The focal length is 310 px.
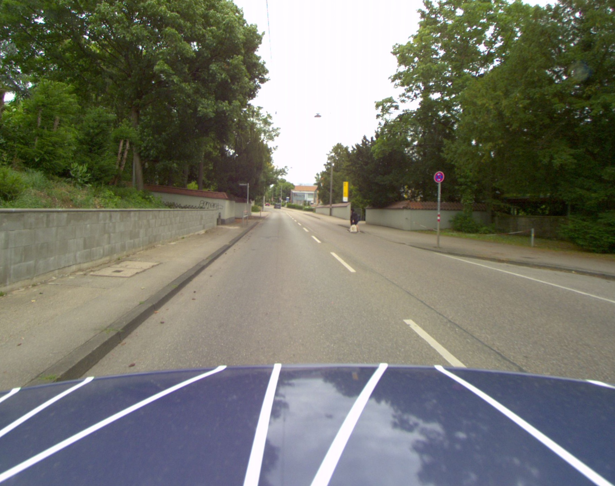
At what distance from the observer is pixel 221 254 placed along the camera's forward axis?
1003cm

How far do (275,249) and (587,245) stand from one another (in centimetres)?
1128

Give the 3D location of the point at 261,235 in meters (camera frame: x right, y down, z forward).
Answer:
(-2.69, -0.47, 17.41)

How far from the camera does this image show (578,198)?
12.4 m

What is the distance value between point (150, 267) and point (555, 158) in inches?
530

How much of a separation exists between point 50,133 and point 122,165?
13.1ft

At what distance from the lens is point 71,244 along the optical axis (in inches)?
219

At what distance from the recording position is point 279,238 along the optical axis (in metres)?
15.3

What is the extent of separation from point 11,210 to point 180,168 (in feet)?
40.0

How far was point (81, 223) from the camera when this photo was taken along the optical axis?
577 centimetres

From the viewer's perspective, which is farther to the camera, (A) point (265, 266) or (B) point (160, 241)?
(B) point (160, 241)

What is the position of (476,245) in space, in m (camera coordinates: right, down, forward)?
(7.28, 0.02, 14.59)

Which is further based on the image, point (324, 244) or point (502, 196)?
point (502, 196)

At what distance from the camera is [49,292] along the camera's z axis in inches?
193

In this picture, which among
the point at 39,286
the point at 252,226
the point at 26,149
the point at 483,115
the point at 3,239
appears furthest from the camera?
the point at 252,226

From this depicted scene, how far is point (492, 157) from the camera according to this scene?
43.2 ft

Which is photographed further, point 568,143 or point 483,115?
point 568,143

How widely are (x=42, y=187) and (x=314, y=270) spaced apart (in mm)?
7657

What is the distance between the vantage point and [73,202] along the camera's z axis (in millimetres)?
8305

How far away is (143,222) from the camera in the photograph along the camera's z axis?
8609mm

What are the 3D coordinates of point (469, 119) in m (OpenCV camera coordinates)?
(5.94, -4.62, 11.86)

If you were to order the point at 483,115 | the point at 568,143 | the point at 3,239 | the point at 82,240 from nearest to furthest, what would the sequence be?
1. the point at 3,239
2. the point at 82,240
3. the point at 483,115
4. the point at 568,143

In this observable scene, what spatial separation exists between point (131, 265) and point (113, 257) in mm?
489
